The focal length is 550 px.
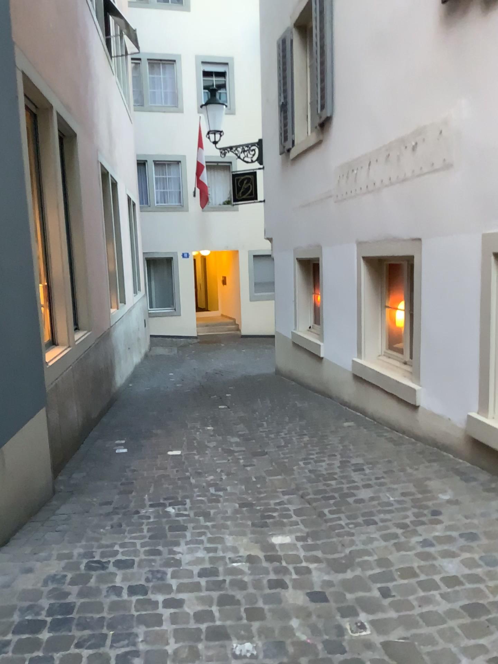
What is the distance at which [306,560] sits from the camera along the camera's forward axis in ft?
8.23

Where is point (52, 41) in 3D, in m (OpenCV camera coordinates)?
(-1.73, -2.50, 4.85)

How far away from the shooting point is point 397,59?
172 inches

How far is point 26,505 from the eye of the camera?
2.91 meters

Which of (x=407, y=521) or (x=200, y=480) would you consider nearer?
(x=407, y=521)

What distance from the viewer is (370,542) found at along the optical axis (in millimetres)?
2664

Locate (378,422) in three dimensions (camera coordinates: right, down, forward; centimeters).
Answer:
(118, 88, 496)

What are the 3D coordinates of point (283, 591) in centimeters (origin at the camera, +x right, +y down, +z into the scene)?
(14, 109, 225)

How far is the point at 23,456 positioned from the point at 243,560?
131 centimetres

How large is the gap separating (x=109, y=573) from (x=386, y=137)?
388 centimetres

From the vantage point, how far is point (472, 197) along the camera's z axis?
350 cm

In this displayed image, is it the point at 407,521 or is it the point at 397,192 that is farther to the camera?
the point at 397,192

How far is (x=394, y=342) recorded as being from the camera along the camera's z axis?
4.85m

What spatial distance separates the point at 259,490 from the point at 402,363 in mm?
1903

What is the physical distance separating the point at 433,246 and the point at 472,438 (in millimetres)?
1377

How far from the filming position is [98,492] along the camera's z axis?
11.2ft

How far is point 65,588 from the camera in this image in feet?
7.31

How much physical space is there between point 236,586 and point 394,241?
10.8 feet

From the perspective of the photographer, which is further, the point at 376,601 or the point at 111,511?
the point at 111,511

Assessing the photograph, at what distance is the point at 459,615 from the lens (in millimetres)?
2078

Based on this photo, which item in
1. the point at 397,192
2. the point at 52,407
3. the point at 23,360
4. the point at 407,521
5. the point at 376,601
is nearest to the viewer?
the point at 376,601

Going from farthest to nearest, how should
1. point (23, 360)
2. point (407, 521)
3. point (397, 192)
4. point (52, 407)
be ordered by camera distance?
point (397, 192), point (52, 407), point (23, 360), point (407, 521)

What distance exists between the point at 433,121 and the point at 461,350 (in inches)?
64.0
